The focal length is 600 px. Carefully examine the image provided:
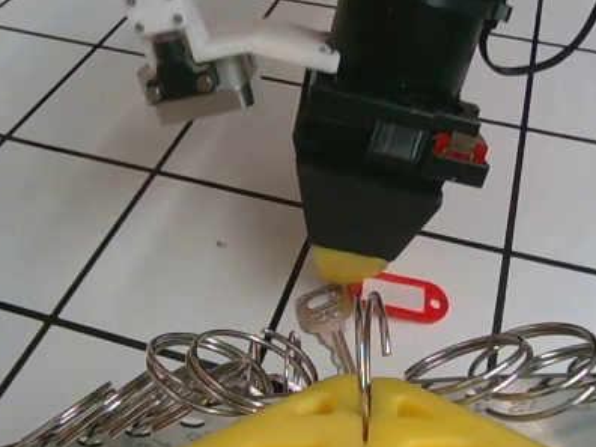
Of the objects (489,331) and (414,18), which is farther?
(489,331)

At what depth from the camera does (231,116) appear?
37.7 cm

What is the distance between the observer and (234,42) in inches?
8.37

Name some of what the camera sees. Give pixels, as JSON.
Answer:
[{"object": "thin pale-grey metal keyring", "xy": [366, 346]}]

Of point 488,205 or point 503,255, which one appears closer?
point 503,255

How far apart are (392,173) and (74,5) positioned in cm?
35.2

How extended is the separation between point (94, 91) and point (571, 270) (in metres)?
0.31

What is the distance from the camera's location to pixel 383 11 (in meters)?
0.20

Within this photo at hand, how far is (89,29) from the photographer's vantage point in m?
0.45

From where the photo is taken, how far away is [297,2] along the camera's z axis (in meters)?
0.46

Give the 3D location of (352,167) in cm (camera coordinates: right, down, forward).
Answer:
(2.1, -2.1, 22.6)

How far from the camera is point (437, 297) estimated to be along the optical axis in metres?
0.28

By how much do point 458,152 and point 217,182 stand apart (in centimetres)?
17.2

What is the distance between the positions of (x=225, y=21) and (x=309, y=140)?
26.0 cm

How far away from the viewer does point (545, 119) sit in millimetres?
362

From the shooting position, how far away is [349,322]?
0.916 ft

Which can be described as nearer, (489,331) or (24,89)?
(489,331)

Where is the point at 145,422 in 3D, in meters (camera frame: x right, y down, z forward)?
(-0.031, 0.041, 0.130)
